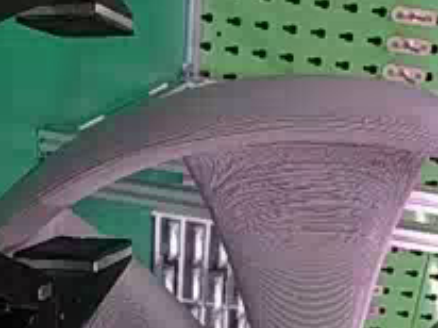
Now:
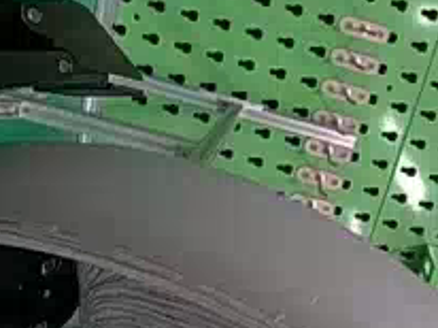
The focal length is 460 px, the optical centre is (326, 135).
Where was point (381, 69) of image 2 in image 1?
[433, 49]
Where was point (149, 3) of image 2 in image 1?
[228, 20]
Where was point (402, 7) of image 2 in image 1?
out of view
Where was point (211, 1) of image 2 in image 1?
[278, 10]
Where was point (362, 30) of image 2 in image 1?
[412, 17]
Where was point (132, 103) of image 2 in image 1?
hidden
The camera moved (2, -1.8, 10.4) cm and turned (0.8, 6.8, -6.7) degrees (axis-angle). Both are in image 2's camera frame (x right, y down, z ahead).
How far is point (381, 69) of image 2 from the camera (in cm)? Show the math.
Same point in image 1: (433, 49)
Lens distortion: small
With the camera's turn undone = (433, 49) rotated by (-0.8, -6.8, 6.7) degrees = (385, 67)
Disparity in x = 385 - 381 = 4 px, too small to triangulate
Depth by eye: about 72.7 cm
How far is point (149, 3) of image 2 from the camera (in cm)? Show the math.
Same point in image 1: (228, 20)
Lens distortion: small
With the camera's turn undone = (228, 20) rotated by (-0.8, -6.8, 6.7) degrees = (184, 9)
Disparity in x = 184 - 149 = 35 px
Pixels from centre = 184 - 326 = -142 px
Depth = (focal length * move right - pixels from centre * move ahead) / disparity = (460 * 2 - (-142) * 10.4) / 35 = (920 - (-1476.8)) / 35 = 2396.8 / 35 = 68.5 cm
